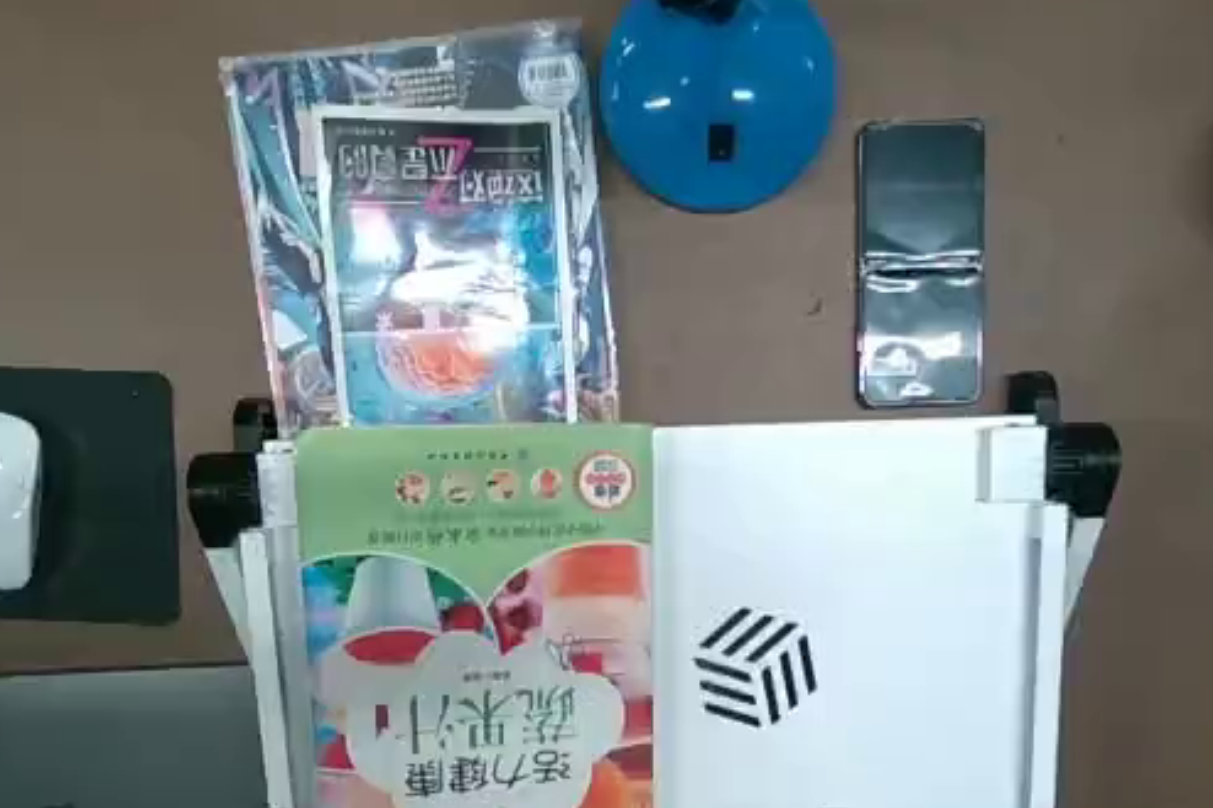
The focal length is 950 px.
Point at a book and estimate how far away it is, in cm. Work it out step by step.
Pixel: (472, 553)
Opposite edges: (312, 667), (651, 662)
Size in pixels = √((651 − 312)² + (667 − 662)²) = 339 px
True size ≈ 16.6 cm
Depth = focal length × true size / size in pixels = 950 × 16.6 / 339 = 46.5 cm
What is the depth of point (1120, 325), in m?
0.582
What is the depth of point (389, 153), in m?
0.534
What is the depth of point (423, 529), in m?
0.450
